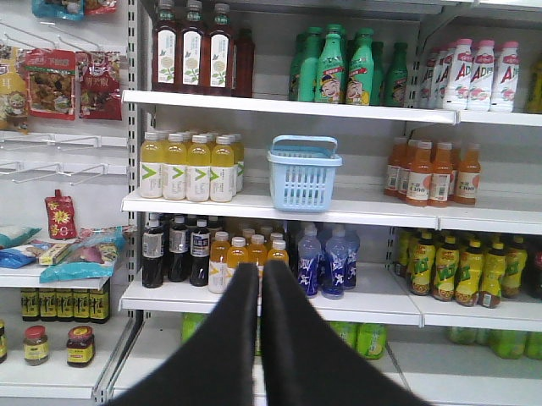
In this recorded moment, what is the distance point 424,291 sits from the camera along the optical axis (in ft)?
4.42

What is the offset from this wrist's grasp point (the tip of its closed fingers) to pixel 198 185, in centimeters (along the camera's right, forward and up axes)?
(-17.4, 103.4, 2.9)

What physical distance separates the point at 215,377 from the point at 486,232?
1440mm

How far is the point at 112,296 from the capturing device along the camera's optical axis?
1.57 meters

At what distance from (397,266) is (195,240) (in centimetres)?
73.5

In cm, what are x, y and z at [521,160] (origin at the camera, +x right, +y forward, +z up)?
(91.8, 149.5, 8.9)

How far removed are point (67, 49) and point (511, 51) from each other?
134.9cm

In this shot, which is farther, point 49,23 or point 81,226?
point 81,226

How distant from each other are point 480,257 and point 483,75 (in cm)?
53.4

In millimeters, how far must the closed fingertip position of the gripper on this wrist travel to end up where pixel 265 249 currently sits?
1136

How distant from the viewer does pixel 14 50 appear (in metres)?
1.32

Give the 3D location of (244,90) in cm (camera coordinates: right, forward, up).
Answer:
(-5.6, 136.6, 30.9)

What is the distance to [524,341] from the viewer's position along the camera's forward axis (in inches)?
57.35

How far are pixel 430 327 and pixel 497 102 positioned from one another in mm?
900

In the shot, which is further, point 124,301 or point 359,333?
point 359,333

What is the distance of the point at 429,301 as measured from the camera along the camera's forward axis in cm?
132.3

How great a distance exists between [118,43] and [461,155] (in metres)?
1.19

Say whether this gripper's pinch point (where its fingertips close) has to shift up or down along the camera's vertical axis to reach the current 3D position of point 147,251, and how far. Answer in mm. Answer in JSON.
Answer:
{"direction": "down", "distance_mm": 170}

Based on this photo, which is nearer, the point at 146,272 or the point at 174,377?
the point at 174,377

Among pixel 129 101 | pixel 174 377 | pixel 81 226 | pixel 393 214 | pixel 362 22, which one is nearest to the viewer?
pixel 174 377

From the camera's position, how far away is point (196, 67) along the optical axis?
1118 millimetres

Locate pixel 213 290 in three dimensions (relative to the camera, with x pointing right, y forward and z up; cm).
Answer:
(-14.5, 127.7, -32.1)

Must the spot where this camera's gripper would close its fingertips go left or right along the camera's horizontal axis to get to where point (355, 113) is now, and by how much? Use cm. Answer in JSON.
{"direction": "right", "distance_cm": 24.7}

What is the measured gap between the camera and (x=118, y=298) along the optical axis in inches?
61.89

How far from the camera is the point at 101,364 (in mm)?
1290

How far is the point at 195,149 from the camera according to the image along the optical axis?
1148 mm

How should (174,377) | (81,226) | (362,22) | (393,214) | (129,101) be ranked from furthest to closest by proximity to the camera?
(81,226), (362,22), (393,214), (129,101), (174,377)
